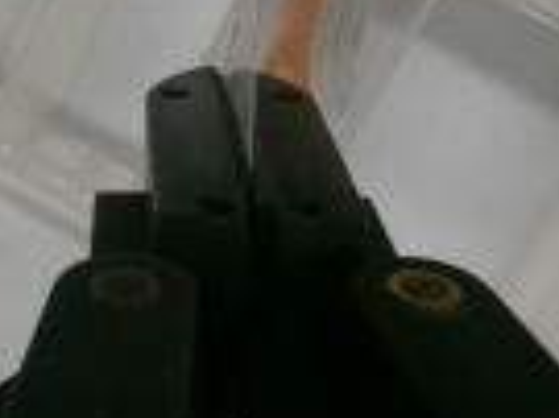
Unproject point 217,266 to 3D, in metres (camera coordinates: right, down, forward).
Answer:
(-0.006, 0.005, 0.083)

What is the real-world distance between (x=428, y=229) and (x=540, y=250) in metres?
0.039

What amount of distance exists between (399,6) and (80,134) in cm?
12.8

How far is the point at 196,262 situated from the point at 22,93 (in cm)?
27.4

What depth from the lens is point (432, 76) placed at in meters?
0.330

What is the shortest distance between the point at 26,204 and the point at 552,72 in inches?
7.89

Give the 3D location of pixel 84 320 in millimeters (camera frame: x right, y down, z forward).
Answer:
(-15, 9, 69)

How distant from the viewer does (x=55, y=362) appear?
64 millimetres

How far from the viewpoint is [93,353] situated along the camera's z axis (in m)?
0.065

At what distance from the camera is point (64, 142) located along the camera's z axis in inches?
13.48

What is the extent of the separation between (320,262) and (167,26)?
0.264 m

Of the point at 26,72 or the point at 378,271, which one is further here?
the point at 26,72

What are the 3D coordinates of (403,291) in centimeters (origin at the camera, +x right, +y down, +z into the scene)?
(1.0, 0.6, 7.6)

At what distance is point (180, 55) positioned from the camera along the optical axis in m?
0.333

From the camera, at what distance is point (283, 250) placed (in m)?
0.081

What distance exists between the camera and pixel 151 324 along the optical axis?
2.73 inches

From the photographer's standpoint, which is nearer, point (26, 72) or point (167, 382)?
point (167, 382)

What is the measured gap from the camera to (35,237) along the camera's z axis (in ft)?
1.148

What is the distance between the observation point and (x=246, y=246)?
0.084 metres

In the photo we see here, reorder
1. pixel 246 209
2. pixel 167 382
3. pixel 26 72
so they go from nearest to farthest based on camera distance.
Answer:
1. pixel 167 382
2. pixel 246 209
3. pixel 26 72

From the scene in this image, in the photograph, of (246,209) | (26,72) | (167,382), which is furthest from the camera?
(26,72)

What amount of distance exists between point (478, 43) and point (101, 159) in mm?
144
